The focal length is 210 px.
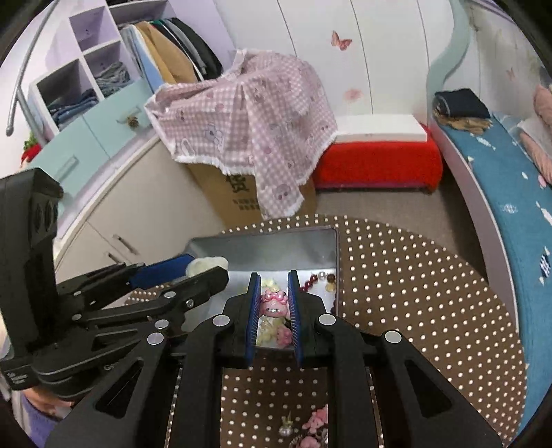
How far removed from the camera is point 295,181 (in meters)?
0.769

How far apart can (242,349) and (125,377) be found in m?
0.044

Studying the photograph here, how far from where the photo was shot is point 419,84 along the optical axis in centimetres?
81.9

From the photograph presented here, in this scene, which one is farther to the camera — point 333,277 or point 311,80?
point 311,80

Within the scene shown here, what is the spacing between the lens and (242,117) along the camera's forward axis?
1.963 ft

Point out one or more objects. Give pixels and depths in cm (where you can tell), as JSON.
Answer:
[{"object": "bow", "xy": [273, 305], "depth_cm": 11.6}, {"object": "tin", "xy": [262, 245], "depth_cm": 19.3}, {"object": "pendant", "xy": [206, 264]}]

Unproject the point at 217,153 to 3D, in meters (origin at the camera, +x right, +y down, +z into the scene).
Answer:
(-0.197, -0.275, 0.723)

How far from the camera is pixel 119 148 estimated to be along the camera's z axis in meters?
0.675

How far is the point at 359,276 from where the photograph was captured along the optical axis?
19.4 cm

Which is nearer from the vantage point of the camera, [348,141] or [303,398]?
[303,398]

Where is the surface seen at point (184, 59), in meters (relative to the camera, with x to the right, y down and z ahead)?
(-0.447, -0.873, 0.764)

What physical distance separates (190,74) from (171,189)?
2.024ft

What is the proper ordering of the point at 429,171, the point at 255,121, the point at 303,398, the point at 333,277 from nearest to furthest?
the point at 303,398 → the point at 333,277 → the point at 255,121 → the point at 429,171

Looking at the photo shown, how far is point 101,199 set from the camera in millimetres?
558

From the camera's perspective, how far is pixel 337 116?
45.97 inches

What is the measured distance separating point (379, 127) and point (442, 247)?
3.446ft

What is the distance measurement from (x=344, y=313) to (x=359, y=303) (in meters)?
0.017

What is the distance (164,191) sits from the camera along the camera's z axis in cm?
81.7
